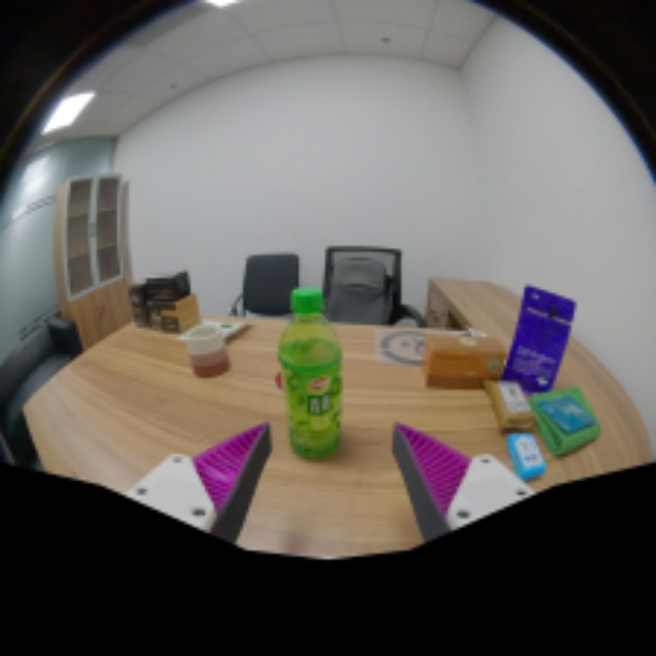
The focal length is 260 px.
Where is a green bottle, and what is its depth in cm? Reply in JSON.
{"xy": [308, 349], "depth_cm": 23.2}
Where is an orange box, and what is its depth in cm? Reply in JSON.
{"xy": [452, 361], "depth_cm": 39.6}
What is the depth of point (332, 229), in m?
1.60
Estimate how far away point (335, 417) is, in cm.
26.9
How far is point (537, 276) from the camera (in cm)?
84.5
